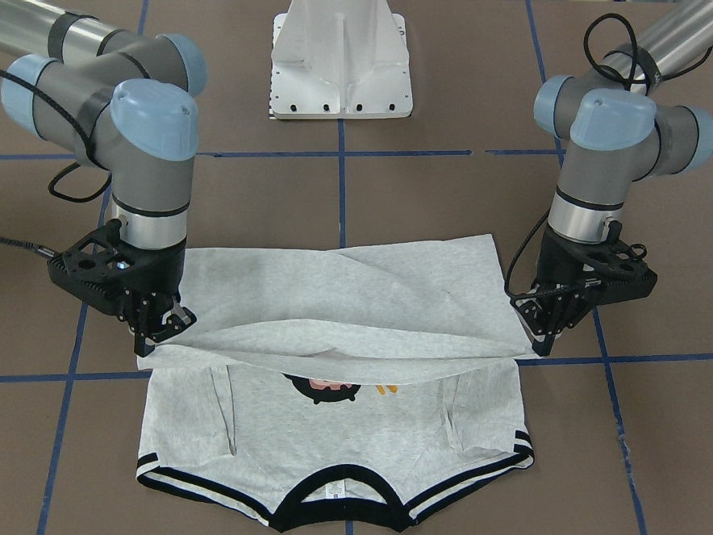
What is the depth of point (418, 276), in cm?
89.7
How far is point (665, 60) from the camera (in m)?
0.720
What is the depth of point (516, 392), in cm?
81.2
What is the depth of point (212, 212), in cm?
93.5
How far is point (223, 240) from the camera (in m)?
0.918
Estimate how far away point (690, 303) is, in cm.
90.6
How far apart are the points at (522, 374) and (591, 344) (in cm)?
13.2
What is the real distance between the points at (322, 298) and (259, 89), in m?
0.464
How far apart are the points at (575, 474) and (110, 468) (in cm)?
64.2
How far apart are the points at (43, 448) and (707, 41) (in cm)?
105.4
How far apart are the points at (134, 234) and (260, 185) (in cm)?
42.4
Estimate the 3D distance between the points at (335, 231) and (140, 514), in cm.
50.3
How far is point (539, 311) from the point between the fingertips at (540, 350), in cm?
6.6
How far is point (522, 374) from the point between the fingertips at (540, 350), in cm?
9.3
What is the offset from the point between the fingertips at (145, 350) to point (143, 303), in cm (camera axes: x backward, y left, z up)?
7.6, -3.0, 6.1
